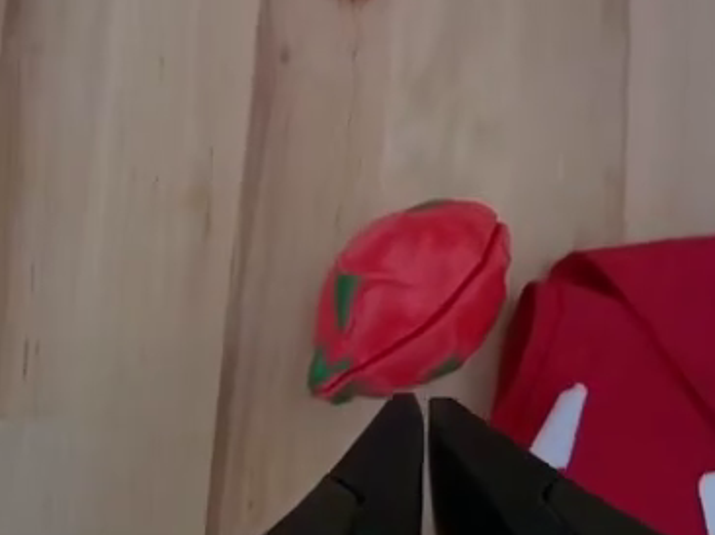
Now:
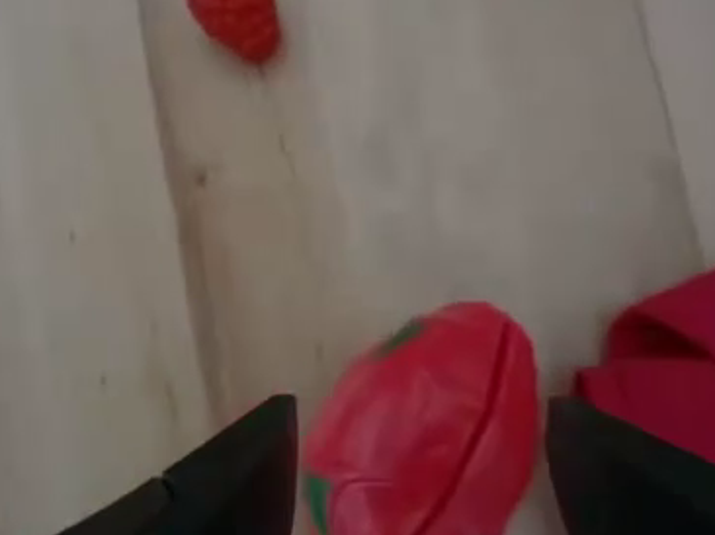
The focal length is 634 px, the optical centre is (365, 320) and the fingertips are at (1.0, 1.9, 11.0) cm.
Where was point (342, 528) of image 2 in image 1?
[361, 315]
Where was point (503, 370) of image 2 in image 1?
[491, 250]
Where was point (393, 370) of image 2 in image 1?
[417, 223]
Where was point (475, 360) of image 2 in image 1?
[473, 237]
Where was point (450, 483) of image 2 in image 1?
[443, 307]
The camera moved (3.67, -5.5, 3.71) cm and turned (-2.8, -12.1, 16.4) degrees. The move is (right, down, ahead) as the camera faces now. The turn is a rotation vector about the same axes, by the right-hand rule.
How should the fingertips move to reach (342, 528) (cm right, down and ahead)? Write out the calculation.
In image 1: (361, 315)
Lens distortion: small
With the camera's turn undone = (361, 315) rotated by (2.8, 12.1, -16.4) degrees = (489, 266)
Shift in y = 266 - 528 = -262 px
Pixels from centre = 266 - 320 = -54 px
Depth = (focal length × move down - pixels from centre × move ahead) / shift = (634 × (-5.5) - (-54) × 3.71) / (-262) = (-3487 - (-200.34)) / (-262) = -3286.66 / (-262) = 12.5 cm
Right of the camera = (x - centre x) × depth / focal length = (342 - 365) × 12.5 / 634 = -0.5 cm
Down from the camera = (y - centre y) × depth / focal length = (528 - 320) × 12.5 / 634 = 4.1 cm
From the fingertips = (right, down, depth) - fingertips = (-0.5, 4.1, 12.5) - (1.0, 1.9, 11.0) = (-1.5, 2.2, 1.5) cm
Between the fingers? no
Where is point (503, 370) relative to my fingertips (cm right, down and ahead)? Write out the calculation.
In image 1: (491, 250)
Lens distortion: small
With the camera's turn undone = (491, 250) rotated by (2.8, 12.1, -16.4) degrees = (606, 158)
Shift in y = 158 - 370 = -212 px
Pixels from centre = 158 - 320 = -162 px
Depth = (focal length × move down - pixels from centre × move ahead) / shift = (634 × (-5.5) - (-162) × 3.71) / (-212) = (-3487 - (-601.02)) / (-212) = -2885.98 / (-212) = 13.6 cm
Right of the camera = (x - centre x) × depth / focal length = (503 - 365) × 13.6 / 634 = 3.0 cm
Down from the camera = (y - centre y) × depth / focal length = (370 - 320) × 13.6 / 634 = 1.1 cm
From the fingertips = (right, down, depth) - fingertips = (3.0, 1.1, 13.6) - (1.0, 1.9, 11.0) = (2.0, -0.8, 2.6) cm
Between the fingers? no
